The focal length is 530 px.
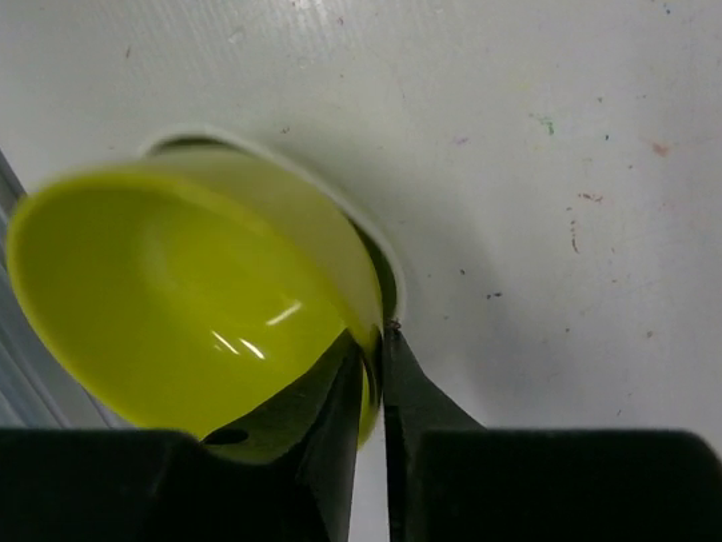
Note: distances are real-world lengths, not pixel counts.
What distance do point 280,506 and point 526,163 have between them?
152 millimetres

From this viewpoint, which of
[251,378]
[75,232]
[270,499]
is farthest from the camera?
[251,378]

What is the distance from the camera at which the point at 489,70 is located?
0.576 feet

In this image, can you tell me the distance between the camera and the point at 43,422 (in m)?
0.29

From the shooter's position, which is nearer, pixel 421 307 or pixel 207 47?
pixel 207 47

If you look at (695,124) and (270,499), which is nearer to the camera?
(270,499)

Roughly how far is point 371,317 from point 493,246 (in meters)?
0.07

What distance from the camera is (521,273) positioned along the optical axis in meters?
0.20

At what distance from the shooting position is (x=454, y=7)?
17.0cm

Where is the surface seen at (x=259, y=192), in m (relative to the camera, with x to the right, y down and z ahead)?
(-0.029, -0.022, 0.151)

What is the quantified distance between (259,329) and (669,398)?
6.74 inches

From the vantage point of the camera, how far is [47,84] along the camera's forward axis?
213mm

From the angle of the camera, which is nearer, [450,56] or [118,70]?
[450,56]

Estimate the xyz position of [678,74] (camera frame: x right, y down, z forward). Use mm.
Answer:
(103, -64, 164)

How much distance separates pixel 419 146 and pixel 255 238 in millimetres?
69

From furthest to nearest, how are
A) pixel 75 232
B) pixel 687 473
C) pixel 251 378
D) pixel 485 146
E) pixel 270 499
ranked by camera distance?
pixel 251 378 > pixel 485 146 > pixel 75 232 > pixel 270 499 > pixel 687 473

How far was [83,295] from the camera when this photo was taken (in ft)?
0.58

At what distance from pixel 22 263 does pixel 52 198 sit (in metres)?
0.03

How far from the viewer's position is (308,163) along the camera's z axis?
203 mm

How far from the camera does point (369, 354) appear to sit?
0.14m

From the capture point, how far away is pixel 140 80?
0.20 metres

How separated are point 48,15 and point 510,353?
222mm

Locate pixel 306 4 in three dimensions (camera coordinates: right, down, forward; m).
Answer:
(-0.019, -0.091, 0.180)
